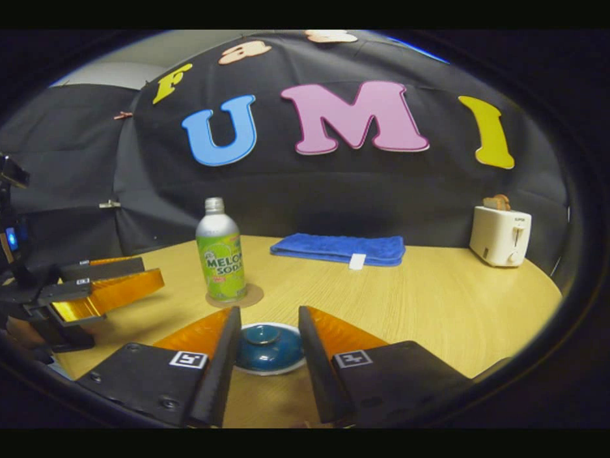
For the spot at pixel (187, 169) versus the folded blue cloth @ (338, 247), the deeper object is the spot at pixel (187, 169).
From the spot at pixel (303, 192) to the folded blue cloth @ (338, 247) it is 8.2 inches.
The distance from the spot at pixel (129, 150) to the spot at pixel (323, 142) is 30.4 inches.
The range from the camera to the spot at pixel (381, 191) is 18.8 inches.
